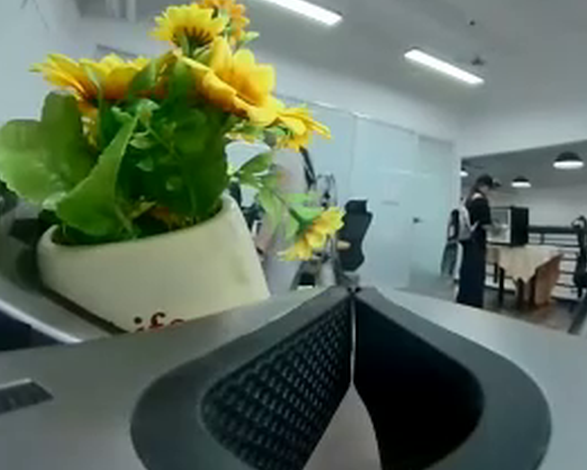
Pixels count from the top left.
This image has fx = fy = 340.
**Depth reading at point [518, 70]?**
4.17 m

**Camera distance of point [565, 106]?**
3.66 m

**point [432, 113] vs point [354, 55], which is further away**
Point [432, 113]

**Report the depth difference of point [394, 176] with respect to point [511, 19].**
1.69 m

**What's the straight distance from point [518, 70] over to point [432, 113]?**
1.63 m

**Could you estimate how far point [444, 194] is from the camera?**
5.49 m

